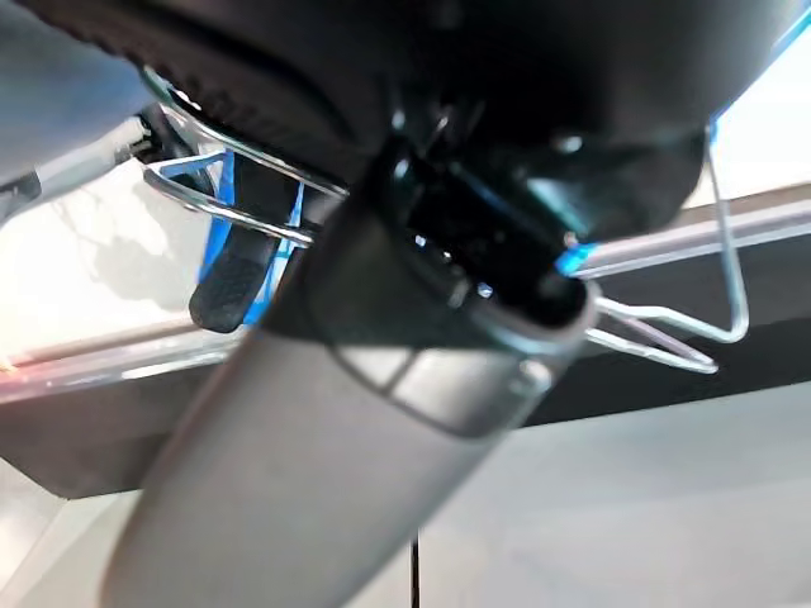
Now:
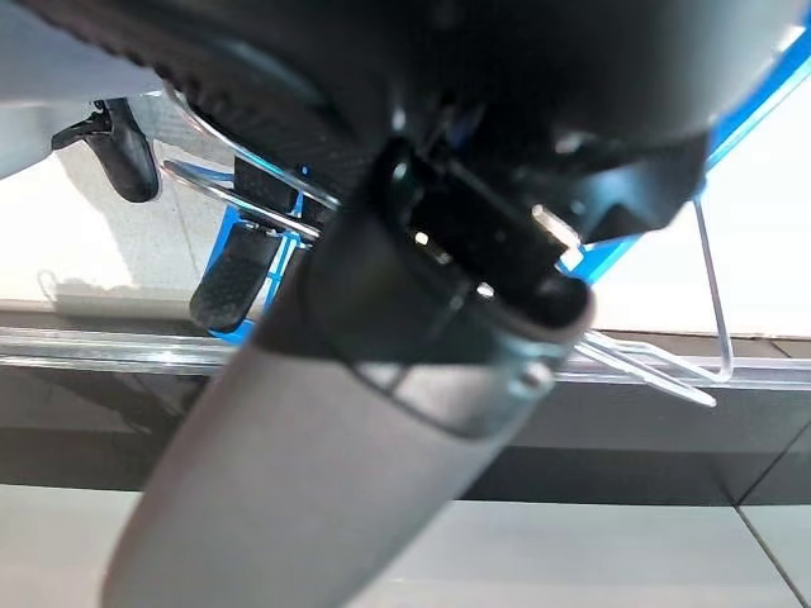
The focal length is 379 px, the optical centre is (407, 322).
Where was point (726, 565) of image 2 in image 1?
out of view
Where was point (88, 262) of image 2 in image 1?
[169, 264]
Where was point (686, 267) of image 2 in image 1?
[760, 92]
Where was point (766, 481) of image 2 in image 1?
out of view
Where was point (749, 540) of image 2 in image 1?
out of view
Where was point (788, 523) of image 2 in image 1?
out of view
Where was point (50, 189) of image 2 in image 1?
[120, 205]
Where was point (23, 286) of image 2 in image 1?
[125, 301]
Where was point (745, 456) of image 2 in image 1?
out of view
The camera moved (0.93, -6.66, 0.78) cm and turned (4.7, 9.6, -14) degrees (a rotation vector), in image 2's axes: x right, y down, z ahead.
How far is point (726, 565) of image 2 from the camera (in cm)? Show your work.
Match in image 1: out of view, so can't triangulate
Estimated depth ≈ 57.3 cm
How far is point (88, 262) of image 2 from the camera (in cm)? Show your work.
Match in image 1: (169, 264)
Lens distortion: small
Corrected for the turn = (169, 264) rotated by (-4.7, -9.6, 14) degrees = (96, 220)
Shift in y = 220 − 262 = -42 px
Pixels from centre = 220 − 322 = -102 px
Depth = (focal length × move down − pixels from centre × move ahead) / shift = (379 × (-6.66) − (-102) × 0.78) / (-42) = (-2524.14 − (-79.56)) / (-42) = -2444.58 / (-42) = 58.2 cm
